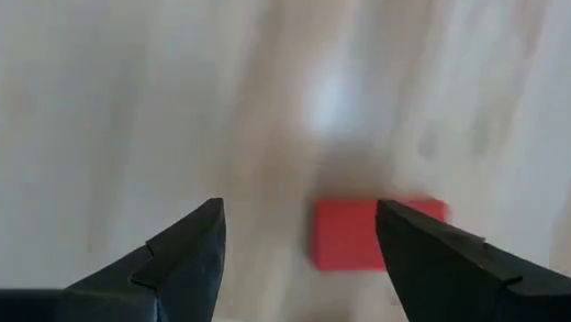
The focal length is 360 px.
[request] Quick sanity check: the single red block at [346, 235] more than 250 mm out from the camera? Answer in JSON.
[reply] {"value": false}
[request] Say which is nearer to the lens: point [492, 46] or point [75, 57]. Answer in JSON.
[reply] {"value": "point [75, 57]"}
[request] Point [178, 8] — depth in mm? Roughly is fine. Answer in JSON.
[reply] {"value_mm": 151}
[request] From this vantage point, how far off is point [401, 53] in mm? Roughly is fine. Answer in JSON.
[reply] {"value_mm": 166}
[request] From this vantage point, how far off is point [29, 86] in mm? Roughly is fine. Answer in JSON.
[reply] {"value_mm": 147}
